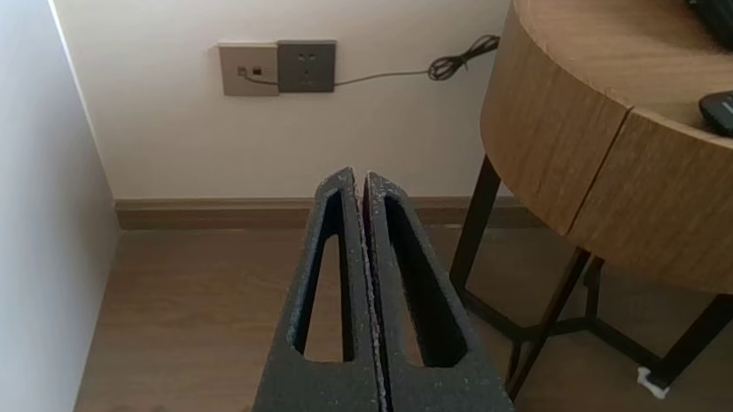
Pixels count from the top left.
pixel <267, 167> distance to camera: 106.5 cm.
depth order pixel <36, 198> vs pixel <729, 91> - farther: Pixel <36, 198>.
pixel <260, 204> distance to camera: 113.2 cm.
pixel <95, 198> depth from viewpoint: 97.6 cm.
